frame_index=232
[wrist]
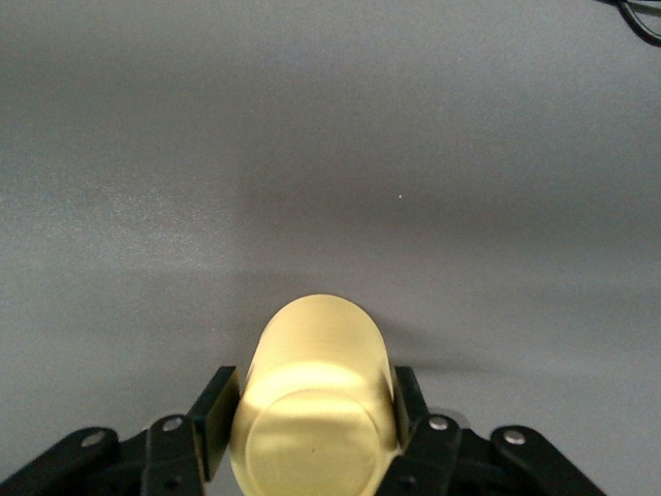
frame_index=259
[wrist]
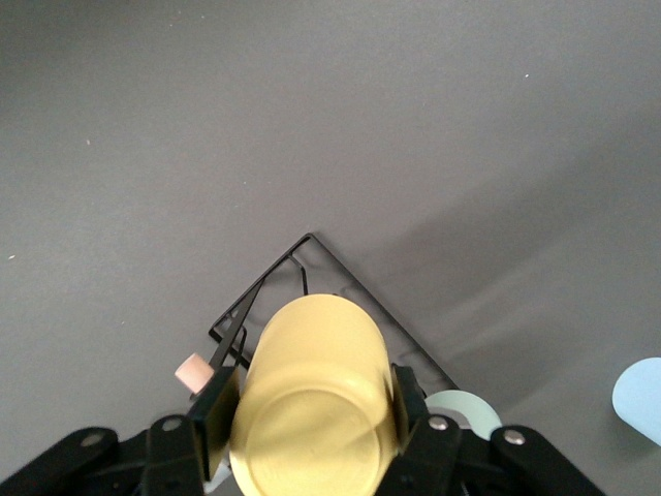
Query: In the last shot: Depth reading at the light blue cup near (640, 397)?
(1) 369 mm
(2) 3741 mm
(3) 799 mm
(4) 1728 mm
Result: 1
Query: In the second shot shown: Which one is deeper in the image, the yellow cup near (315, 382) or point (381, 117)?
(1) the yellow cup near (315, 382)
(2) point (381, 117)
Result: 2
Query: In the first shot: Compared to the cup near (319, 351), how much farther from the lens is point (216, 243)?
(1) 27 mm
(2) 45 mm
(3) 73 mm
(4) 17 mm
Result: 3
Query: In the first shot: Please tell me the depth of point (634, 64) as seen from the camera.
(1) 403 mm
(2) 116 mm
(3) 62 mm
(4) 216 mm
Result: 4
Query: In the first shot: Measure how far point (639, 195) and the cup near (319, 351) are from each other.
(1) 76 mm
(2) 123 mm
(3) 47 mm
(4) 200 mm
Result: 4
